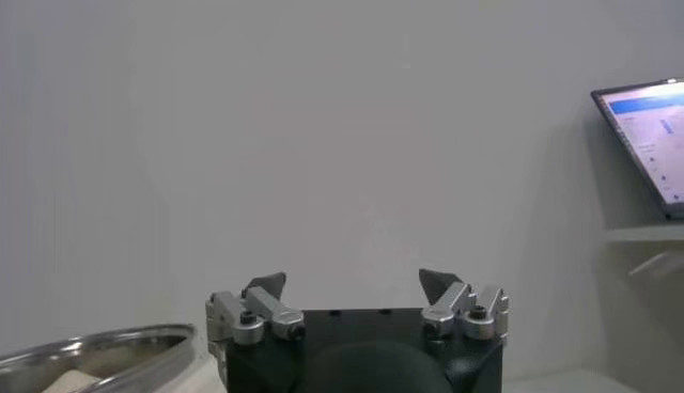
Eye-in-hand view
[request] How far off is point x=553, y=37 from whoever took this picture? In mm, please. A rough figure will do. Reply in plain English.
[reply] 670mm.
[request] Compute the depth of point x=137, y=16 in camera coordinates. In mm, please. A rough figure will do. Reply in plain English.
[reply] I'd estimate 643mm.
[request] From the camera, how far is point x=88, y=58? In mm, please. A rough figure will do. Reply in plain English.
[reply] Around 633mm.
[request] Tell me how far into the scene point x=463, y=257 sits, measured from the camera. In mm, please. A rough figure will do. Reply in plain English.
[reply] Roughly 616mm.
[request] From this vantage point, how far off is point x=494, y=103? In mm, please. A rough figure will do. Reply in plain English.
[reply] Somewhere near 649mm.
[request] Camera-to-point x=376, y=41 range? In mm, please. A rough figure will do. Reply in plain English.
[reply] 655mm or so.
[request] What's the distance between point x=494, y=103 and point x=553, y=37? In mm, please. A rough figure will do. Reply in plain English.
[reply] I'd say 182mm.
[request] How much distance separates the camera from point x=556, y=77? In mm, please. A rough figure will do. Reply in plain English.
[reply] Estimated at 660mm.
